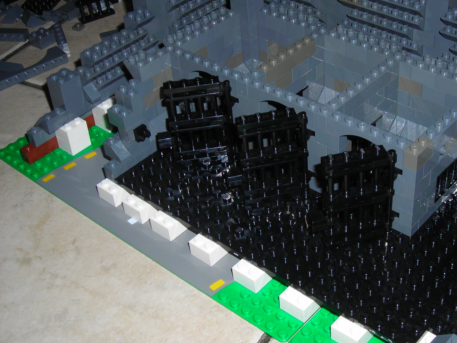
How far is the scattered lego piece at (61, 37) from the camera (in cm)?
61.3
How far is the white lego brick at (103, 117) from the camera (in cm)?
49.5
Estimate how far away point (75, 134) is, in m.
0.47
